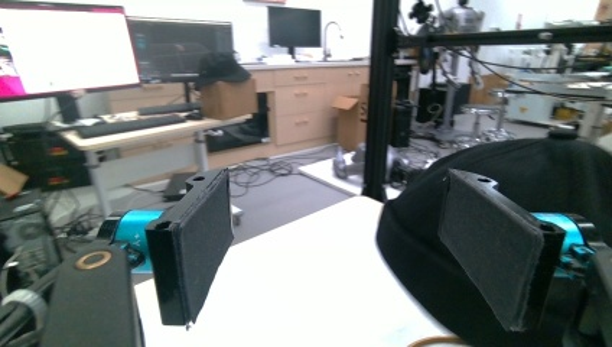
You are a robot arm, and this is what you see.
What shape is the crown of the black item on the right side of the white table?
It is rounded, like a dome.
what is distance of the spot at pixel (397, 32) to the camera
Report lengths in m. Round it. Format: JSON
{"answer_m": 1.2}
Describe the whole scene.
An open two-fingered gripper with dark pads is over a white table, with a black cap on the right. Behind it is a cluttered lab or workshop with desks, monitors, wooden cabinets and cardboard boxes. Cables are strewn across the grey floor, and a black metal frame stands near the middle.
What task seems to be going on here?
The gripper seems to be reaching to pick up or move the black cap on the white table.
